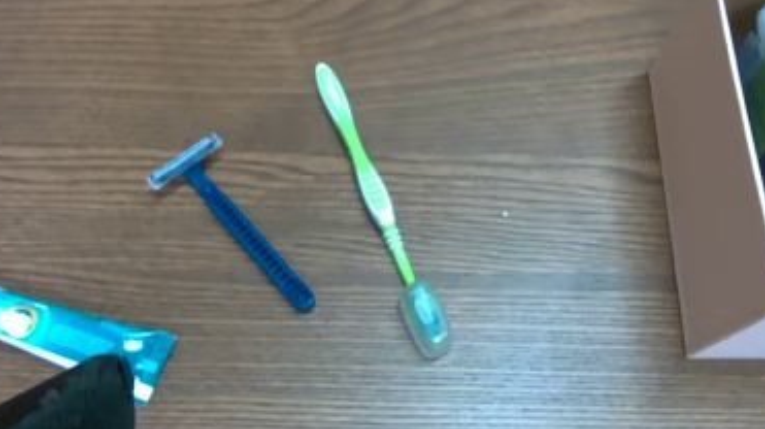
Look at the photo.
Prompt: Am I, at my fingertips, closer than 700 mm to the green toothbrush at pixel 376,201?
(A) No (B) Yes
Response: B

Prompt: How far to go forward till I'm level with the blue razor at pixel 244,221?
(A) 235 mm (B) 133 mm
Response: A

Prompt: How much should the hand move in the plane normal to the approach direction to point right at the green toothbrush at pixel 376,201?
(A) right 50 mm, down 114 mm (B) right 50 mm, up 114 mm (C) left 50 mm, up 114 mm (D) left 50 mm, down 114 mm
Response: D

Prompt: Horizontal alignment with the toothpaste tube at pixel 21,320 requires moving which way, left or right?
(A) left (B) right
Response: A

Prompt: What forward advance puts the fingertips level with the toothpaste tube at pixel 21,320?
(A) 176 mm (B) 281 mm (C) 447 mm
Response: A

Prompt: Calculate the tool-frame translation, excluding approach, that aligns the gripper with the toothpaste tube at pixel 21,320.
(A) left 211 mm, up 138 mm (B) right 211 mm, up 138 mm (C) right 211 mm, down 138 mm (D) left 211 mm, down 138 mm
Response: D

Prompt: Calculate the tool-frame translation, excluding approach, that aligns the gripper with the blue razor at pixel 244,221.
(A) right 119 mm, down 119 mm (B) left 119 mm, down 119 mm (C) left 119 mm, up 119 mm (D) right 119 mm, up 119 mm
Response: B

